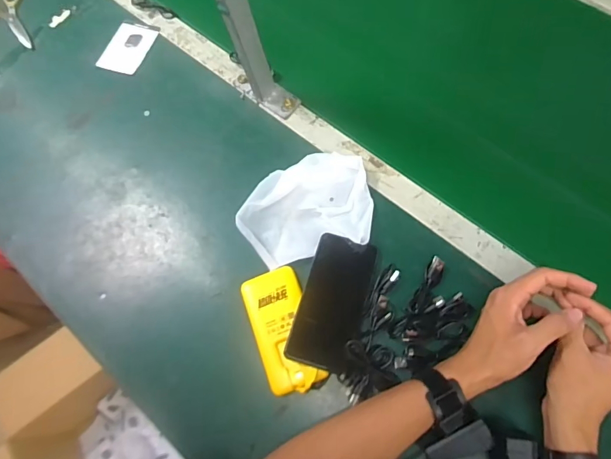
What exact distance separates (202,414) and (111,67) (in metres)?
0.533

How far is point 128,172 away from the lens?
61.2 centimetres

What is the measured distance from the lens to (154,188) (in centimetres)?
59.9

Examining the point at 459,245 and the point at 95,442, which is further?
the point at 95,442

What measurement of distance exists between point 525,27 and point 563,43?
62 millimetres

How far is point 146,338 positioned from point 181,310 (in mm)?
51

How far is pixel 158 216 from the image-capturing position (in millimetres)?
584

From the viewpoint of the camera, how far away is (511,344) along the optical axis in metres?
0.391

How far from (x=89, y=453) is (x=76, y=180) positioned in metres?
0.891

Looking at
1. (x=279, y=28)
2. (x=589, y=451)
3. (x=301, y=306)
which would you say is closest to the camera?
(x=589, y=451)

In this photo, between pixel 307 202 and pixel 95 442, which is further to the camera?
pixel 95 442

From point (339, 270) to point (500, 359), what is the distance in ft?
0.646

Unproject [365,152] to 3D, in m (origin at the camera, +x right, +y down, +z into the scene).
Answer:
(0.082, -0.105, 0.572)

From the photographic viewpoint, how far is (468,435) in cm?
41.4

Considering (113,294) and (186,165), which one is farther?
(186,165)

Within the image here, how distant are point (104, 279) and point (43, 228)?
0.402ft

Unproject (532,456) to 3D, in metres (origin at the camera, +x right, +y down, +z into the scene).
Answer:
(0.216, 0.216, 0.392)

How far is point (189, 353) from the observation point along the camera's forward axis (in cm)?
52.1

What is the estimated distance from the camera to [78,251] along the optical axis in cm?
57.5

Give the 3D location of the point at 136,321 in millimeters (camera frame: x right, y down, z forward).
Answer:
(-209, 114, 534)

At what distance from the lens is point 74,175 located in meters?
0.619

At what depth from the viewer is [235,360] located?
51.2cm

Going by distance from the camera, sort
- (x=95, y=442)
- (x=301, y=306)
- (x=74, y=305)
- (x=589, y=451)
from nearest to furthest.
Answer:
1. (x=589, y=451)
2. (x=301, y=306)
3. (x=74, y=305)
4. (x=95, y=442)
